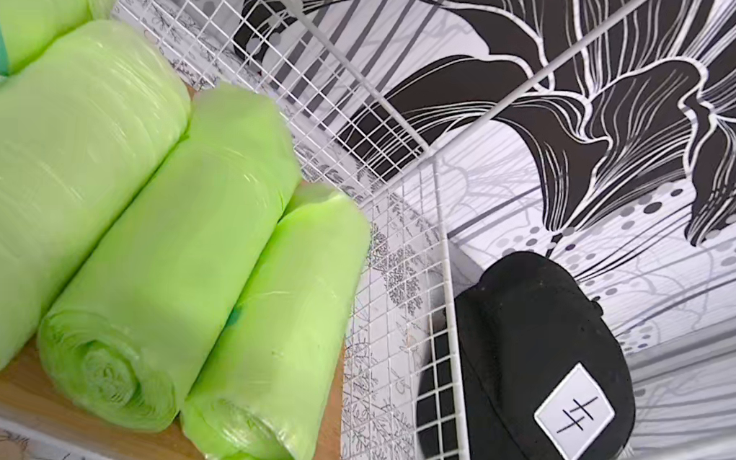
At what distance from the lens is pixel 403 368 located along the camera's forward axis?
32.9 cm

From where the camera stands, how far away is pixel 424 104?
42.0 centimetres

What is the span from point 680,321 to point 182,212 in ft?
2.27

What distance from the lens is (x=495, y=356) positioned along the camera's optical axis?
1.167ft

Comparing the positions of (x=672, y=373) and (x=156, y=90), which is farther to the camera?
(x=672, y=373)

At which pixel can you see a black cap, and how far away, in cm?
(539, 348), 34.9 cm

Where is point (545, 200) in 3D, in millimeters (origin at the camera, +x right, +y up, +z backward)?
(169, 24, -508)

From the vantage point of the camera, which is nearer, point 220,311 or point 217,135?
point 220,311

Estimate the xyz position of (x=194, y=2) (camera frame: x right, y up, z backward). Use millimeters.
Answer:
(-125, 149, -345)

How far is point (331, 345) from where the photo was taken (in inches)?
7.74

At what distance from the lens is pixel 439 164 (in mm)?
459

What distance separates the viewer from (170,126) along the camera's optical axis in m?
0.19

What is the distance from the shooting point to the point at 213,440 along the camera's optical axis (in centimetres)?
16.5

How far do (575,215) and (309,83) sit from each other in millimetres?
303

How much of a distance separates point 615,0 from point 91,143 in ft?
1.23

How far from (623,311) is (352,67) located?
1.536 ft

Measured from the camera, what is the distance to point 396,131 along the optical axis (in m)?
0.43

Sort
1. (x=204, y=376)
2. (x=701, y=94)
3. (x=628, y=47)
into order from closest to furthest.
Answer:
(x=204, y=376) → (x=628, y=47) → (x=701, y=94)
